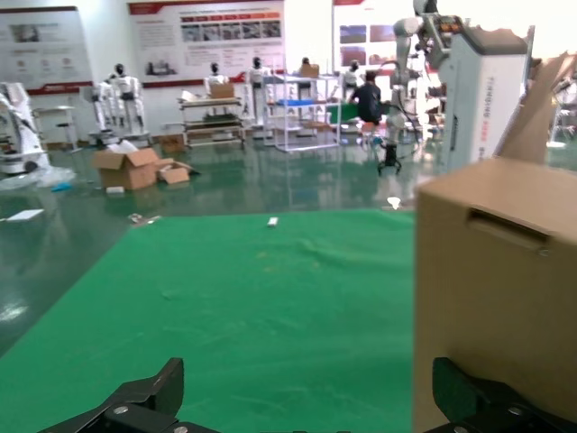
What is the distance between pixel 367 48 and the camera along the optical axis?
5.875m

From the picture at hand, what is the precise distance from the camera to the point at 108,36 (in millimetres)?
5633

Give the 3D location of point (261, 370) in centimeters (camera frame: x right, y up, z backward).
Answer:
(-3.2, -20.0, -45.4)

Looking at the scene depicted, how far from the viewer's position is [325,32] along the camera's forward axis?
19.248 ft

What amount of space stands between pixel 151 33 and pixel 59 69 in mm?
1559

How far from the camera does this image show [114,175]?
3720 millimetres

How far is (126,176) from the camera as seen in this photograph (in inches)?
145.38

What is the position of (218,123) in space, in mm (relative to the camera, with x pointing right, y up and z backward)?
(-1027, 1396, -5391)

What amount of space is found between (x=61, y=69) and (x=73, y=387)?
6.644 m

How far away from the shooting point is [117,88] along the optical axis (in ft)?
17.965

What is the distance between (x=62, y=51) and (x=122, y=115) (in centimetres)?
133.4

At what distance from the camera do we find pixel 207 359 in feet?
1.561

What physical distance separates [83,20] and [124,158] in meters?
3.400

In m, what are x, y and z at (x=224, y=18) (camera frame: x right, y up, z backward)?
(-1.021, 3.229, -5.780)

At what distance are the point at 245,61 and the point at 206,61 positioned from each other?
2.190 feet

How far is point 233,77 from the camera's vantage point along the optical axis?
19.835 ft

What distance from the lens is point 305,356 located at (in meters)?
0.472

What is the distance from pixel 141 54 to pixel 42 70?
1.536 metres
